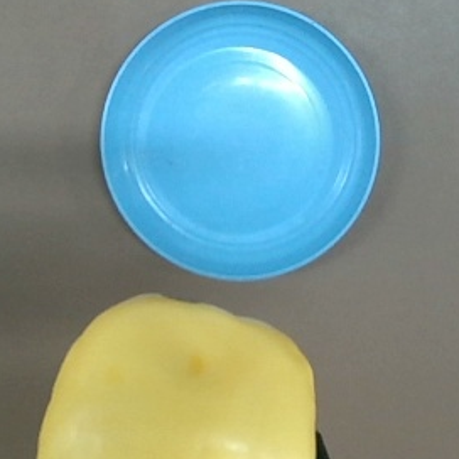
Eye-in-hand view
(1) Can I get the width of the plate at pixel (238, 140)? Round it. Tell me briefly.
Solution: Side to side, the width of the plate at pixel (238, 140) is about 0.20 metres.
